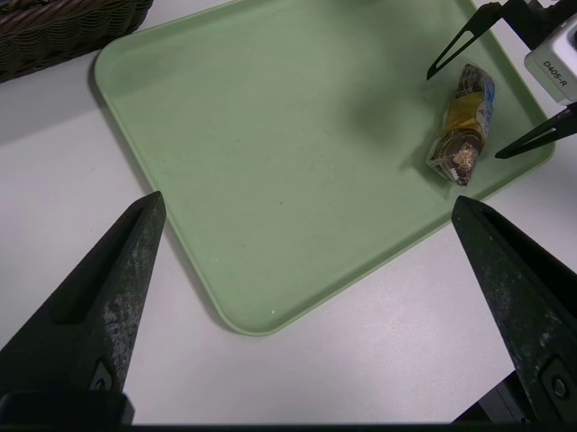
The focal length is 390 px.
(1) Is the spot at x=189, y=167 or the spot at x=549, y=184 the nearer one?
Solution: the spot at x=189, y=167
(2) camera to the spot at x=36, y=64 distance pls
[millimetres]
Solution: I'd estimate 294 millimeters.
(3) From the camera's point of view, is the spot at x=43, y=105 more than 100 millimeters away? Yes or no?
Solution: yes
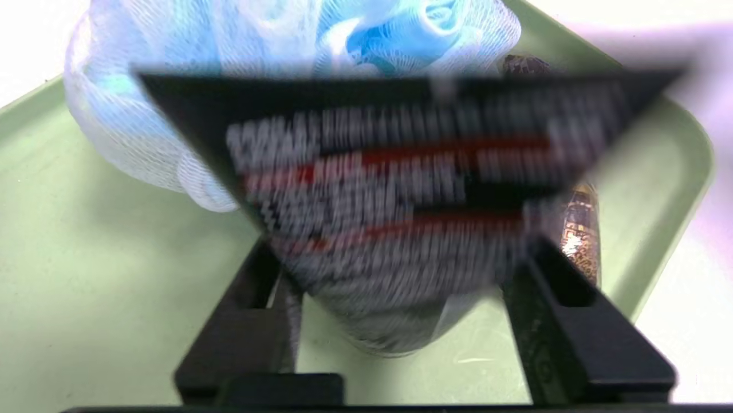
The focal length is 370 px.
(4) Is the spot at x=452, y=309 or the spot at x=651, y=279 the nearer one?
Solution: the spot at x=452, y=309
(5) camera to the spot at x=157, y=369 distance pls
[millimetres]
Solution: I'd estimate 141 millimeters.
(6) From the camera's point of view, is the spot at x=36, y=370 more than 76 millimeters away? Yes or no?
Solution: yes
